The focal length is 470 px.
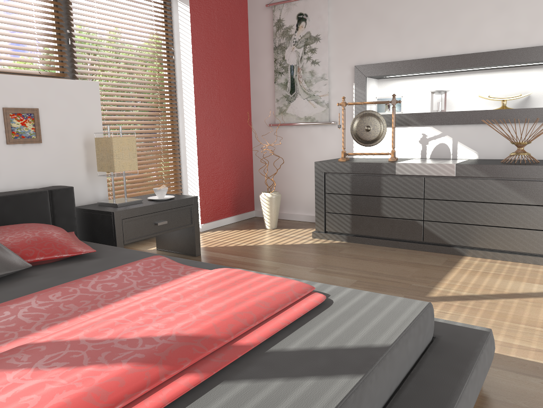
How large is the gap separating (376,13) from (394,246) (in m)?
1.88

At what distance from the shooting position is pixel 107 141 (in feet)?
9.35

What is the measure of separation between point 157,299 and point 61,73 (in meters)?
2.36

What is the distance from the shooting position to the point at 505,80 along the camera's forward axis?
357 cm

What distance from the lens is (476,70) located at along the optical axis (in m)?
3.64

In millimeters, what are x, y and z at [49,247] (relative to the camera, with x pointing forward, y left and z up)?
(2047, 966, -188)

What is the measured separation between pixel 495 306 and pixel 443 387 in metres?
1.20

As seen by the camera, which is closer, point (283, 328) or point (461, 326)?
point (283, 328)

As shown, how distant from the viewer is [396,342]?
1.22 metres

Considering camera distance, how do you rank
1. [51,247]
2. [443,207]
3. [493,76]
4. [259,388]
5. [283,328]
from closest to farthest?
1. [259,388]
2. [283,328]
3. [51,247]
4. [443,207]
5. [493,76]

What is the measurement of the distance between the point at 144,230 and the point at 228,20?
2289 millimetres

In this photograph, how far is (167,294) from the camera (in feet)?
4.86

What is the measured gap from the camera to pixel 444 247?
3179 mm

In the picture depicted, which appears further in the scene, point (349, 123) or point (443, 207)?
point (349, 123)

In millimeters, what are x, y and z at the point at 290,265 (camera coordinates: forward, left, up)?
(3019, -124, -393)

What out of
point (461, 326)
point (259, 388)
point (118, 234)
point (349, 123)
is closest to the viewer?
point (259, 388)

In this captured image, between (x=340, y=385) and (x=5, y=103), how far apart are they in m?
2.43

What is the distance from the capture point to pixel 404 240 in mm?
3370

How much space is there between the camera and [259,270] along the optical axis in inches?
115

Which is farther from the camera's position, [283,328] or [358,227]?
[358,227]

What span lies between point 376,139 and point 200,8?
1.83 m

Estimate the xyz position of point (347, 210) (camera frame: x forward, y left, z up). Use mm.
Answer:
(3564, -577, -46)

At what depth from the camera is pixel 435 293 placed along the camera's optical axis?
2.44m
